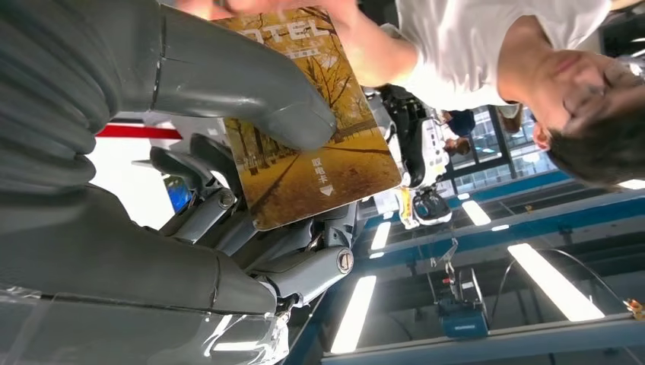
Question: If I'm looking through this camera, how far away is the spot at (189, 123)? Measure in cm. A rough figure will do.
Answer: about 135 cm

